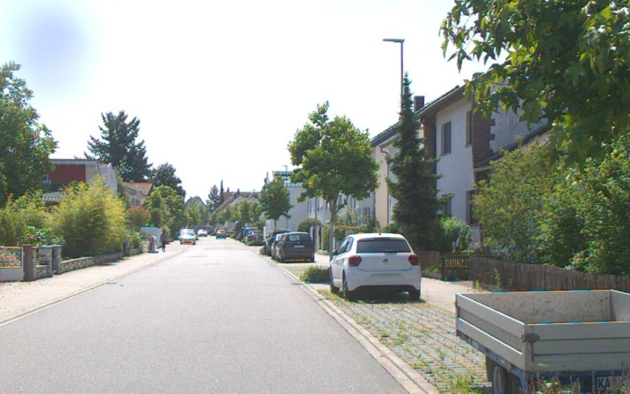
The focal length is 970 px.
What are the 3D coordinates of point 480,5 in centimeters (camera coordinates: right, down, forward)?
(105, -116, 635)

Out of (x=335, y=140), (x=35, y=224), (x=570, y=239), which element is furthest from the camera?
(x=35, y=224)

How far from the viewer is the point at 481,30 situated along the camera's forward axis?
20.6ft

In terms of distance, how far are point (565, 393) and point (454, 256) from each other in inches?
898

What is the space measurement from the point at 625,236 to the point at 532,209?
5.68 metres

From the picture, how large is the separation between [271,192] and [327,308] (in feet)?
162

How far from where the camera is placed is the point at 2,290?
2420cm

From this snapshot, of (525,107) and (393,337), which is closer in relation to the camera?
(525,107)

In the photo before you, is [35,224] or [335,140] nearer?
[335,140]

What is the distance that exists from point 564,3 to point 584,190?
1409 centimetres

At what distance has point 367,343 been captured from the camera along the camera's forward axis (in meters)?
13.6

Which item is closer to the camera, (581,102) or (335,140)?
(581,102)

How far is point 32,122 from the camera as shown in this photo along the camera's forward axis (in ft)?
170

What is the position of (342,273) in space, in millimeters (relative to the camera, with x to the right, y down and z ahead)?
(619, 1694, 22630)

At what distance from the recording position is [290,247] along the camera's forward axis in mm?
48800

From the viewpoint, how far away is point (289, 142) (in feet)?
104

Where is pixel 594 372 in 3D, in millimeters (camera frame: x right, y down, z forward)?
(2180, 1313, 7757)

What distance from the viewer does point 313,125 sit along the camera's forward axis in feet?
104

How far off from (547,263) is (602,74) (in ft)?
48.6

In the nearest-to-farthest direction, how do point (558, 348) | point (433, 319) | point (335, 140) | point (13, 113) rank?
1. point (558, 348)
2. point (433, 319)
3. point (335, 140)
4. point (13, 113)

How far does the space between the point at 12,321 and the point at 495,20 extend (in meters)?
12.7

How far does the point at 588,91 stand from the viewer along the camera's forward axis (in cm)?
617

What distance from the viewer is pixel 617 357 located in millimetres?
7266
